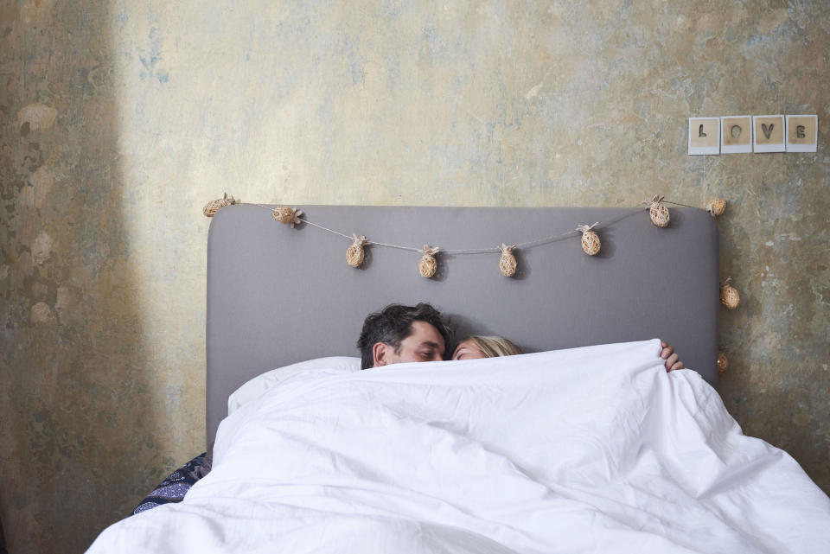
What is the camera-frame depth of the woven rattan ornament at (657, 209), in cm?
161.5
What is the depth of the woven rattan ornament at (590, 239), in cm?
159.1
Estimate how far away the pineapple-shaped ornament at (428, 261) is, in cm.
160.5
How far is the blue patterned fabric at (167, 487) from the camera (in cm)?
135.5
